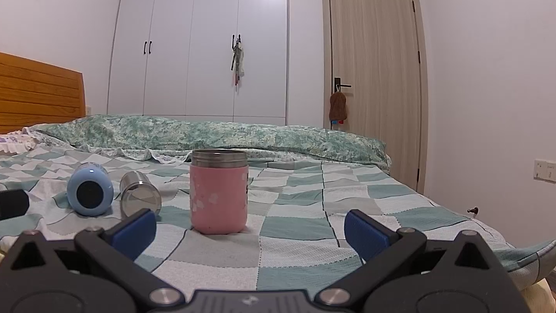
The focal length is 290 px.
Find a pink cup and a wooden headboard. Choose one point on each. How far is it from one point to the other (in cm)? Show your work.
Pink cup: pixel (219, 172), depth: about 37.1 cm
Wooden headboard: pixel (46, 91), depth: about 169.9 cm
Difference across the image: about 150.2 cm
Depth difference = 169.9 - 37.1 = 132.8 cm
Total distance = sqrt(difference across the image^2 + depth difference^2) = sqrt(150.2^2 + 132.8^2) = 200.5 cm
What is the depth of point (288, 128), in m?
1.230
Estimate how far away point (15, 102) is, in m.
1.397
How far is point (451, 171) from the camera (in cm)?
174.7
